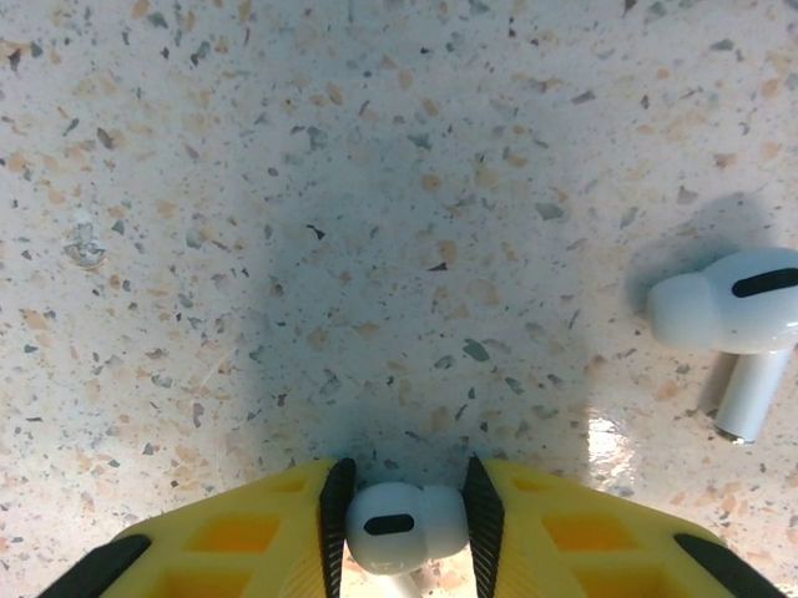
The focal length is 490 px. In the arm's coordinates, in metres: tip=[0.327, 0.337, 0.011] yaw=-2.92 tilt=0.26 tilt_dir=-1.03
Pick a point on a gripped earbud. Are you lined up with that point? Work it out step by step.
Gripped earbud: at (399, 523)
Going straight down, the gripper lands at: (408, 485)
Gap right in the image ≈ 0.000 m
Gap up in the image ≈ -0.001 m
Image right, in the arm's axes = (cos(yaw), sin(yaw)) = (cos(-2.92), sin(-2.92)) = (-0.976, -0.220)
Image up, in the arm's axes = (-sin(yaw), cos(yaw)) = (0.220, -0.976)
Move = gap right × image right + gap up × image up = 0.000 × (-0.976, -0.220) + (-0.001) × (0.220, -0.976) = (0.000, 0.001) m
New position = tip + move = (0.327, 0.337) + (0.000, 0.001) = (0.327, 0.338) m
Distance to move = √(0.000² + 0.001²) = 0.001 m
Lined up (within 0.02 m)? 0.001 < 0.02, so yes
